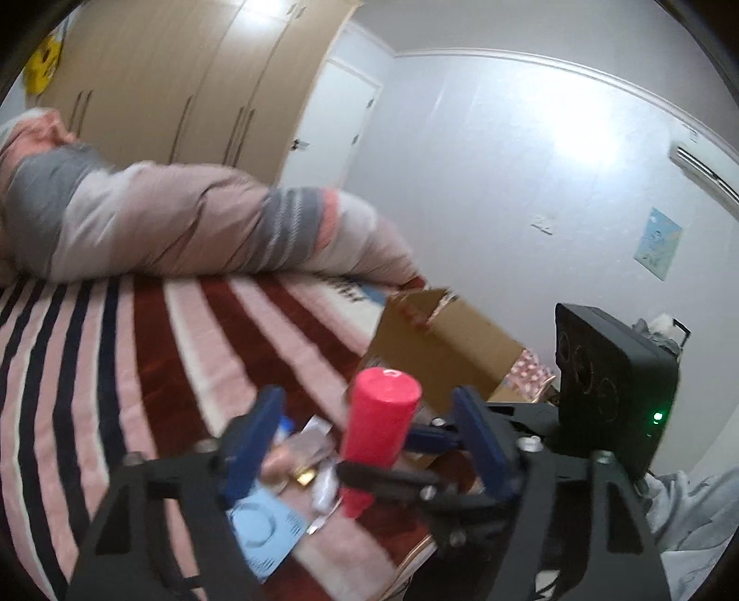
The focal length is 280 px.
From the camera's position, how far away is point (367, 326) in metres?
0.617

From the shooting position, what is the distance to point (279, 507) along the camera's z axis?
0.674ft

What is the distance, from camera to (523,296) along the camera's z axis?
1.804 m

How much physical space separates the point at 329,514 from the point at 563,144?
2332mm

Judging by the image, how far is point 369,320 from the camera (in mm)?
646

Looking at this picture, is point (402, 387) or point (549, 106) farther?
point (549, 106)

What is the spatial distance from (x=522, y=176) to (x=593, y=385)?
7.073 feet

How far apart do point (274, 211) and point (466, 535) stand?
2.086 ft

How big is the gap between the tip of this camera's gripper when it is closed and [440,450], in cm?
6.6

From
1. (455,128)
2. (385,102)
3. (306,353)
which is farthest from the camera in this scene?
(385,102)

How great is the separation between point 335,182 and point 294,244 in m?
2.682

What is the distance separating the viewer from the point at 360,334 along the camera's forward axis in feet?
1.888

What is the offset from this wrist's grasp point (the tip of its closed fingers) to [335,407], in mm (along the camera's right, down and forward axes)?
(-45, 96, 244)

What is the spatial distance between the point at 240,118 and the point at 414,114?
1652mm

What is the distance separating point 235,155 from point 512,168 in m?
2.039

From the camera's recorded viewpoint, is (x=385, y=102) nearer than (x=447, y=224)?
No

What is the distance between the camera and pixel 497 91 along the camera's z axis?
1642mm

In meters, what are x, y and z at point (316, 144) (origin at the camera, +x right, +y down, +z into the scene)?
(-0.534, -1.726, 2.507)

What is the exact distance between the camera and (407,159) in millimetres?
2388

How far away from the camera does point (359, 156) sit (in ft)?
9.231

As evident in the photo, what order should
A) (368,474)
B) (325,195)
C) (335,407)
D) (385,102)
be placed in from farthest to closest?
1. (385,102)
2. (325,195)
3. (335,407)
4. (368,474)

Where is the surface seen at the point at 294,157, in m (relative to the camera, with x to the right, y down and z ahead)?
(-0.732, -1.538, 2.447)

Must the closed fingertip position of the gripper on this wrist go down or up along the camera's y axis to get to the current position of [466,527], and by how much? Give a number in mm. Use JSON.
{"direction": "down", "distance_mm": 58}

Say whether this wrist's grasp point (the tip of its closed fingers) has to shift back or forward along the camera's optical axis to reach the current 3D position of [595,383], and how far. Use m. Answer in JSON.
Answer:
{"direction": "back", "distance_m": 0.039}

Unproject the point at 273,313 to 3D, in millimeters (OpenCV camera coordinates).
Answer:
(-183, 2, 526)

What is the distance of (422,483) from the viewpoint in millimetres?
115

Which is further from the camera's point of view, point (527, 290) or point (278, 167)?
point (278, 167)
